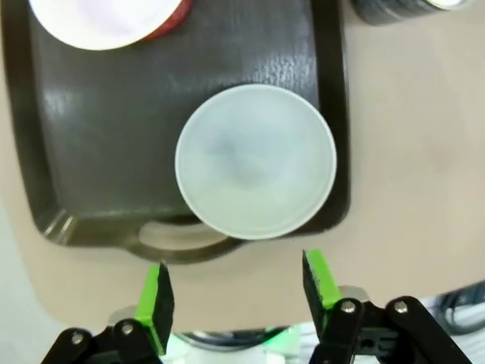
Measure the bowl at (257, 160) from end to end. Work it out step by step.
Actual span ~ 11.3 cm
Opposite edges: (174, 161), (335, 161)
Span in the image = 335 - 174 = 161 px
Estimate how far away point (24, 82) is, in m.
0.282
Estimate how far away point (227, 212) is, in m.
0.258
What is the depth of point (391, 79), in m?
0.274
